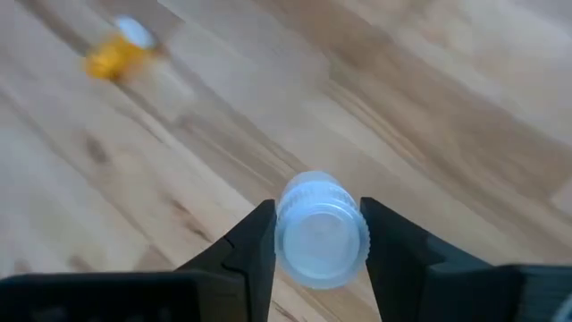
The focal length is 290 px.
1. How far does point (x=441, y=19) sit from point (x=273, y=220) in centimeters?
19.7
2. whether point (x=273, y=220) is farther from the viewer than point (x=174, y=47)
No.
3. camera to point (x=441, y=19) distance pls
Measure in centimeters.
20.2
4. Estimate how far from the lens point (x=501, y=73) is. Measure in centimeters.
19.3
